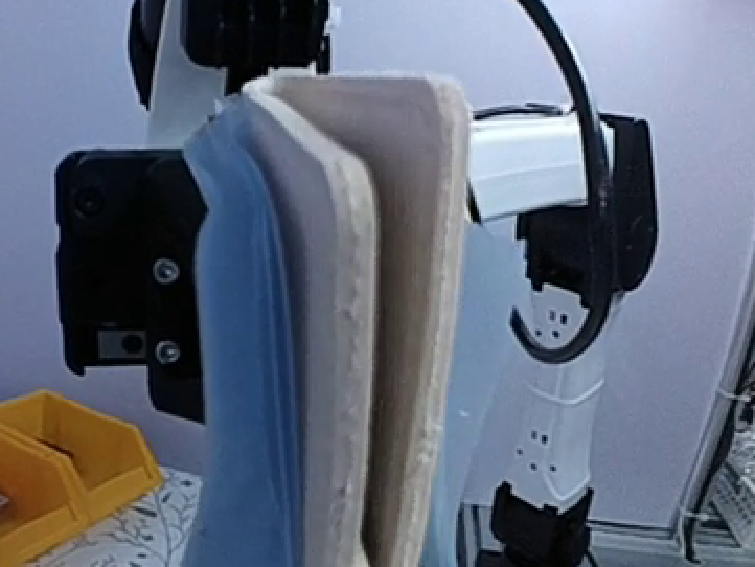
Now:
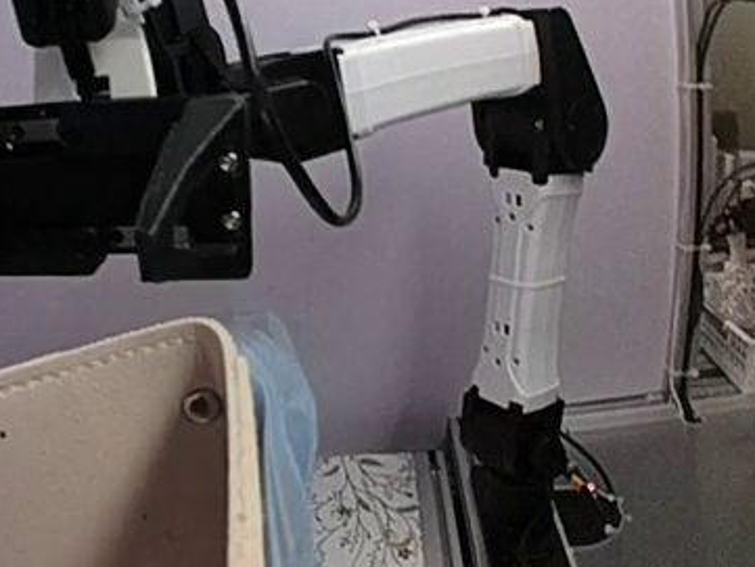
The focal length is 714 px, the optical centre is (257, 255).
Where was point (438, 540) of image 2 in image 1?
out of view
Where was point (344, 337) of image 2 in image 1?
hidden
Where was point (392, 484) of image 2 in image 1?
hidden
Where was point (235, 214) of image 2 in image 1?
moved
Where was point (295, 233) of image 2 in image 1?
hidden
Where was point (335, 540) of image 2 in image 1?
out of view
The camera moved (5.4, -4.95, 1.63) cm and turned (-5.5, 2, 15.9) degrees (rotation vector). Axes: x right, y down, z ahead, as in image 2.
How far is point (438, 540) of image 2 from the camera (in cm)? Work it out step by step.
Same point in image 1: out of view, so can't triangulate
Depth by eye ≈ 62.1 cm
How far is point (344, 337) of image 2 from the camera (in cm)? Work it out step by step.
Same point in image 1: hidden, so can't triangulate
Depth by eye ≈ 81.5 cm
